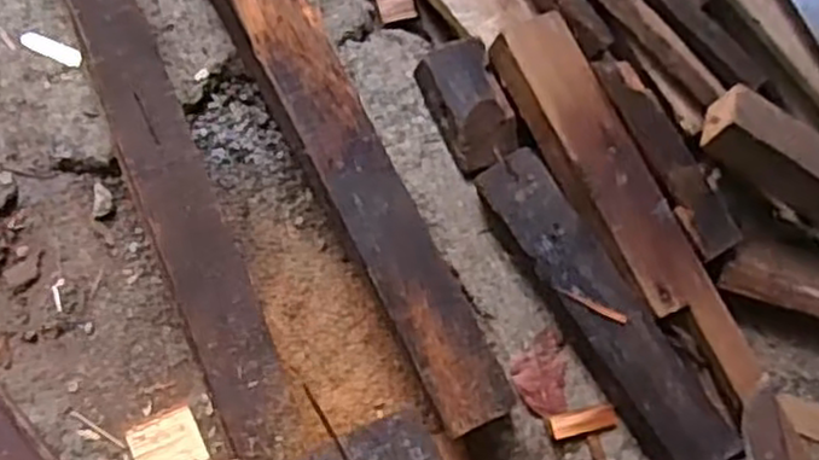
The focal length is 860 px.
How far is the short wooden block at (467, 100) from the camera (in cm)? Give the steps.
Opposite edges: (438, 46), (492, 166)
Actual span ≈ 12.0 cm
Span in the image = sqrt((492 - 438)^2 + (166 - 46)^2) = 132 px
Distance = focal length * actual span / span in the image = 860 * 12.0 / 132 = 78.2 cm
